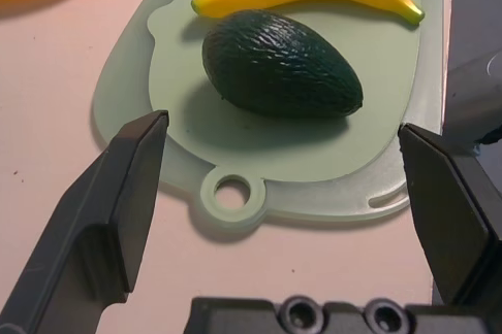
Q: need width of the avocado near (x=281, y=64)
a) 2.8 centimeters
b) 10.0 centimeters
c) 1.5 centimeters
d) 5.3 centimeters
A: d) 5.3 centimeters
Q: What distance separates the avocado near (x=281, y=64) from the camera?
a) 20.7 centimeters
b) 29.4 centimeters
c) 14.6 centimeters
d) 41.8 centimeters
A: a) 20.7 centimeters
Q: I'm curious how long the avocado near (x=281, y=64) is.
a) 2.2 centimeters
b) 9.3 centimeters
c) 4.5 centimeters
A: b) 9.3 centimeters
